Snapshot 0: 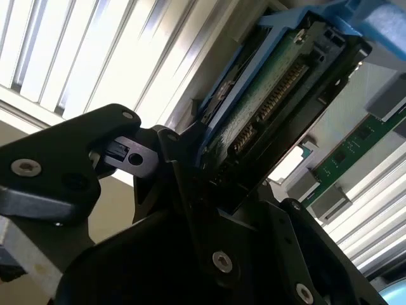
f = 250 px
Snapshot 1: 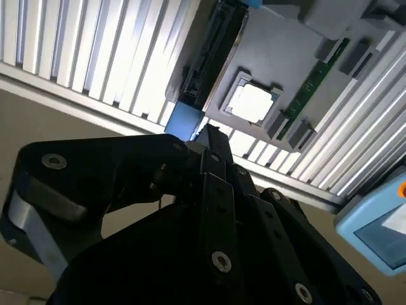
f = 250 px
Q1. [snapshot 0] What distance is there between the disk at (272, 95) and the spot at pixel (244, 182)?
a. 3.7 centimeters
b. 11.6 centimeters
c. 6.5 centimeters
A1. a. 3.7 centimeters

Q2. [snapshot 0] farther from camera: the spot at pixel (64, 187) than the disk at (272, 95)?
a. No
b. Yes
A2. a. No

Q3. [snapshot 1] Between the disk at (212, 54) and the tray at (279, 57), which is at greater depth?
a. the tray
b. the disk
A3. a. the tray

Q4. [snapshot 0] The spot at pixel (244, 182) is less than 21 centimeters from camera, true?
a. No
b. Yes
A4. b. Yes

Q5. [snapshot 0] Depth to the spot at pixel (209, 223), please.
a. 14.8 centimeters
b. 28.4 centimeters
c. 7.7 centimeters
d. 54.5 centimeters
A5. c. 7.7 centimeters

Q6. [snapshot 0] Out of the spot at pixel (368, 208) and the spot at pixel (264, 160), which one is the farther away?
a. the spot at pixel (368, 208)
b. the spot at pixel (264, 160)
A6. a. the spot at pixel (368, 208)

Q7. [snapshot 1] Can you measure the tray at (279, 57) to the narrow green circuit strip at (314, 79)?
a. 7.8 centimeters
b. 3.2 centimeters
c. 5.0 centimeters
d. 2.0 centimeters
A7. c. 5.0 centimeters

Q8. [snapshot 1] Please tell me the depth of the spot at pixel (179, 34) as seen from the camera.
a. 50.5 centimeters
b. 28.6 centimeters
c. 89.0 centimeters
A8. b. 28.6 centimeters

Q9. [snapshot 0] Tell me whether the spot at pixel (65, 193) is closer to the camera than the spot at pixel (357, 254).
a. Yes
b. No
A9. a. Yes

